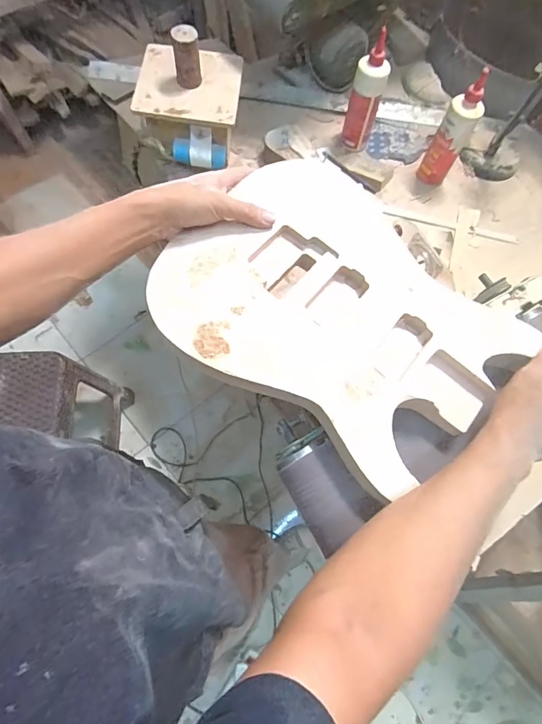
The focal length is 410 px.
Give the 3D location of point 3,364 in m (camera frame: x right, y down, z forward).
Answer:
(-0.619, 0.005, 0.965)

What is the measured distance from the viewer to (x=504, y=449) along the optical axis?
354mm

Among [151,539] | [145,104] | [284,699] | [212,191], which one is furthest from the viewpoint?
[145,104]

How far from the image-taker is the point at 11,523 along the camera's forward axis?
24.3 centimetres

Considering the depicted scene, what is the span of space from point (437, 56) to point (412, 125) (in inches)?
8.78

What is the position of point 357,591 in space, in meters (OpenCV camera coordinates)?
(0.061, 0.160, 0.287)

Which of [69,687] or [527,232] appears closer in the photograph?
[69,687]

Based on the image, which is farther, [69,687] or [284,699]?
[284,699]

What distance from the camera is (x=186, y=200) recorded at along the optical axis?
1.391 feet

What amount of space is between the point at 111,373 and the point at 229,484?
586 millimetres

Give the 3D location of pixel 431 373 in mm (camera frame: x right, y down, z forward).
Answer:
(170, 11, 427)

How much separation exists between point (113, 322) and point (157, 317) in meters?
1.21

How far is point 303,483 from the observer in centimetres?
42.6

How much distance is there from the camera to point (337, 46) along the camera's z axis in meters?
0.92

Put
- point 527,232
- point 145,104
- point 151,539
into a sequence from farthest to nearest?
point 527,232 → point 145,104 → point 151,539

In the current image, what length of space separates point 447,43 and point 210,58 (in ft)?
1.94

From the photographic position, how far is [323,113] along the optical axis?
97.9cm

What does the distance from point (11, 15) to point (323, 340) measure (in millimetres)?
1640

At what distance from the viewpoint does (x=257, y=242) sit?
1.495ft

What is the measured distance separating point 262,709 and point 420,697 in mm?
1288

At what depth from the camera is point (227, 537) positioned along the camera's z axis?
646 mm

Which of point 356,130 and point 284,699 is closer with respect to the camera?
point 284,699

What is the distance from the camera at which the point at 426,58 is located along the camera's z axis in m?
1.05
